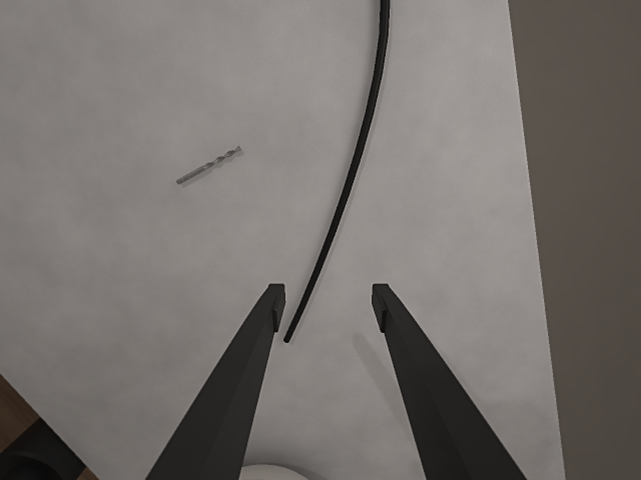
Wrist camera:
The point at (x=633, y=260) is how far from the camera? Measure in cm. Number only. 95.0
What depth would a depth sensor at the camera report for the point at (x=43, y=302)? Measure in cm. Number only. 25.6
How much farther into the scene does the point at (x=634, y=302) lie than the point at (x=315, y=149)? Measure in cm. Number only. 79.7
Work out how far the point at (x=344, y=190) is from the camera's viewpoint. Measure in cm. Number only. 21.1
